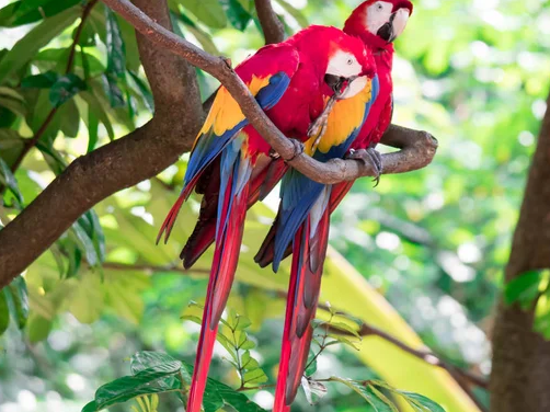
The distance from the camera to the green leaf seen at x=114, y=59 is 2.51 meters.
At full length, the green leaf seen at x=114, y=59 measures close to 0.19 meters.
